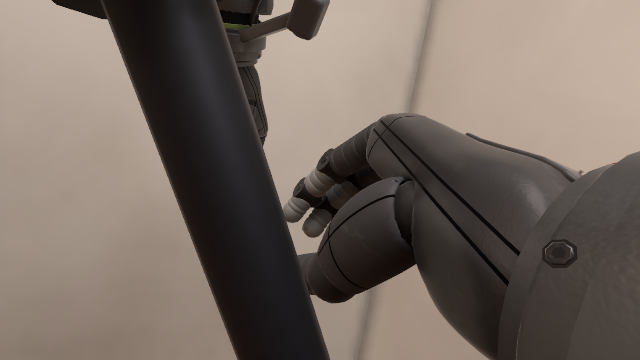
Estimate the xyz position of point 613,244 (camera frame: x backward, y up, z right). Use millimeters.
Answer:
(-33, -7, 32)

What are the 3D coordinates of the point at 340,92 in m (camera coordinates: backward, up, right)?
(-0.693, 0.201, 0.047)

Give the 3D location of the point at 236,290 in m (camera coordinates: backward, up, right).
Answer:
(-0.046, -0.017, -0.013)

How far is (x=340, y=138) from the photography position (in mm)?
693

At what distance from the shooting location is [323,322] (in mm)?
669

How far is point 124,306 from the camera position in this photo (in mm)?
472

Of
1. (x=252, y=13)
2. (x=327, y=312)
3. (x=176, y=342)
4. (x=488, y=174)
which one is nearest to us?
(x=488, y=174)

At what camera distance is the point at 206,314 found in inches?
21.14

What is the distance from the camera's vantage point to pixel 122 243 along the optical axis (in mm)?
470

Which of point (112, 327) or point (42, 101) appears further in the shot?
point (112, 327)

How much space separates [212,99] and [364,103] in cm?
72.1

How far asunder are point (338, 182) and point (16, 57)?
1.703 ft

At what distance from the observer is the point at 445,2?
0.814 m

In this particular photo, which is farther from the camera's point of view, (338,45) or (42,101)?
(338,45)

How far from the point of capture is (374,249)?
0.079m

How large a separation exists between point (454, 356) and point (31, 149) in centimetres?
74.2

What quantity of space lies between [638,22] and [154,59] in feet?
2.263

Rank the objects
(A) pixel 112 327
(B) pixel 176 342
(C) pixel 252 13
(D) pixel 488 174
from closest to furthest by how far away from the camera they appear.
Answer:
1. (D) pixel 488 174
2. (C) pixel 252 13
3. (A) pixel 112 327
4. (B) pixel 176 342

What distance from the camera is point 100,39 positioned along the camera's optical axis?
0.455m

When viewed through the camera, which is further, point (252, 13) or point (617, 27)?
point (617, 27)

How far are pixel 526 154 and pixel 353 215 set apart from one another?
4.3cm

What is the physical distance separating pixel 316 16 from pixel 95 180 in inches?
17.39

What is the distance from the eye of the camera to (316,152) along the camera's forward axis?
25.94 inches
